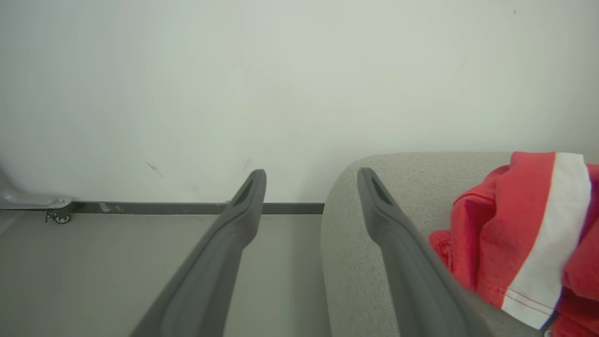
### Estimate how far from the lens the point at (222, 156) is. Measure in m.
0.672 m.

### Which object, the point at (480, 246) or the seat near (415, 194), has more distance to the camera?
The seat near (415, 194).

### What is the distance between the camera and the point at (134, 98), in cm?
57.0 cm.

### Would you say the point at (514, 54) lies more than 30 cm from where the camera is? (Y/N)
Y.

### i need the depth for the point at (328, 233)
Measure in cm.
45.2 cm.

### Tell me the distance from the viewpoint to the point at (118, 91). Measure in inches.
22.0 in.

